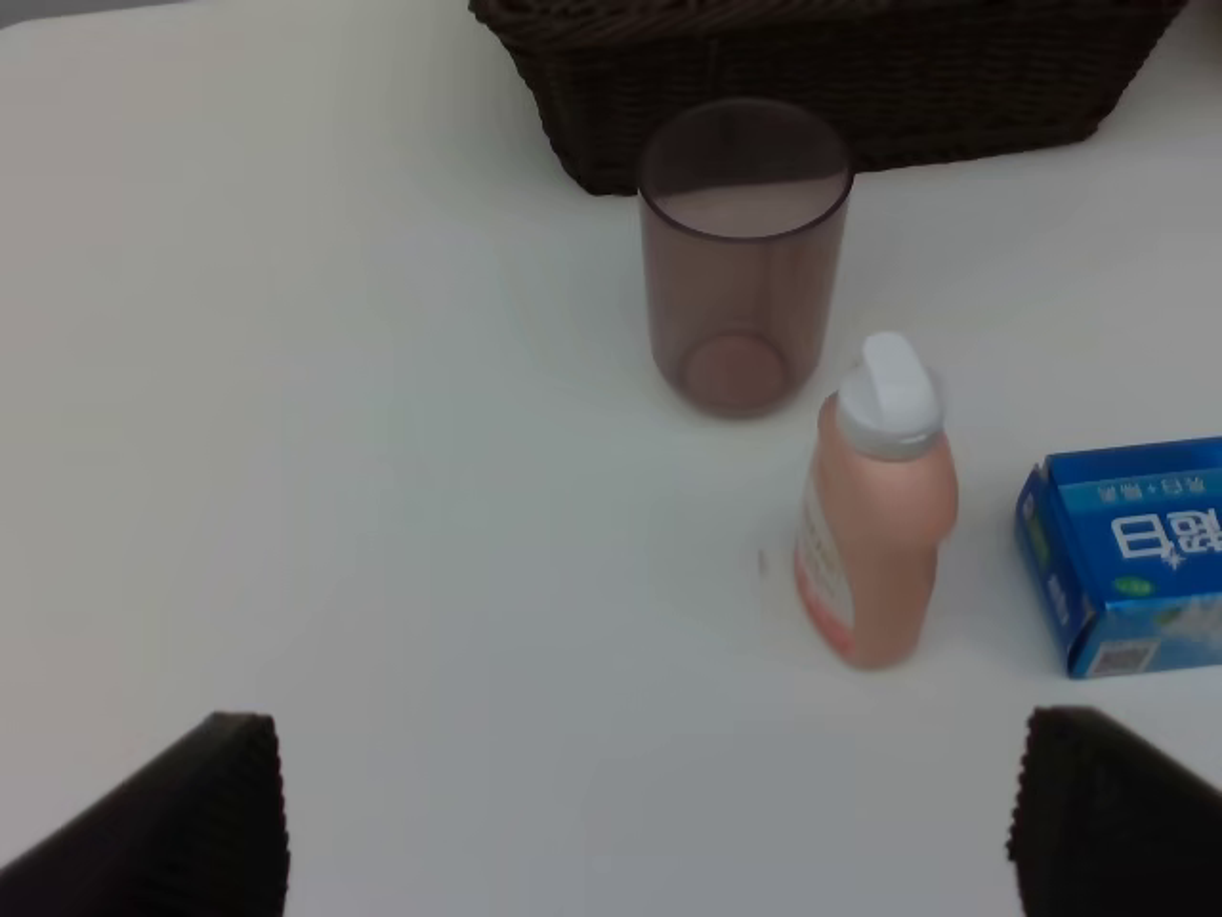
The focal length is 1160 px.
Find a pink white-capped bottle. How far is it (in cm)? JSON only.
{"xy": [877, 518], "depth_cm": 31.9}
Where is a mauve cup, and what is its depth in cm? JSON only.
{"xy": [743, 251], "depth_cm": 36.3}
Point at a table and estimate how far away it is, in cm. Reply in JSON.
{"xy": [289, 480], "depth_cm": 43.8}
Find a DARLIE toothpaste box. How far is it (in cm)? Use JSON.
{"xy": [1137, 554], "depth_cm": 35.2}
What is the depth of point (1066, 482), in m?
0.369
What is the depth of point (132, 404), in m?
0.461
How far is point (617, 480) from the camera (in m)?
0.434
